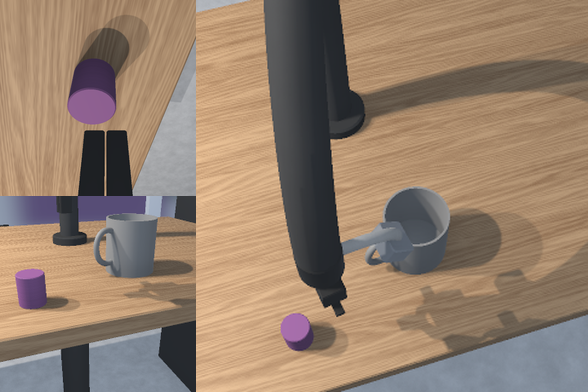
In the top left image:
After a 160 mm push forward along its pointing axis, is the end effector still shy of the cylinder at pixel (93, 92)?
nope
Does the ray from the fingers go within 51 mm of the cylinder at pixel (93, 92)?
yep
